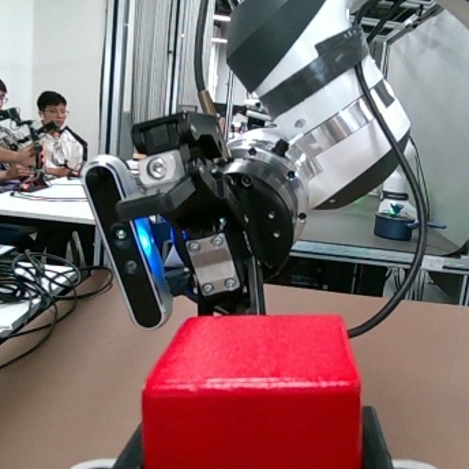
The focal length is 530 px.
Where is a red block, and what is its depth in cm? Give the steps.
Location: (252, 431)
Endpoints: (143, 435), (360, 435)
Span in the image = 360 - 143 = 217 px
Physical span ≈ 4.9 cm
Distance from the camera = focal length · physical span / span in the image = 530 · 4.9 / 217 = 12.0 cm
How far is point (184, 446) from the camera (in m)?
0.118
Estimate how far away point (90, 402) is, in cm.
75.5
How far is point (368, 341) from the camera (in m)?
1.108
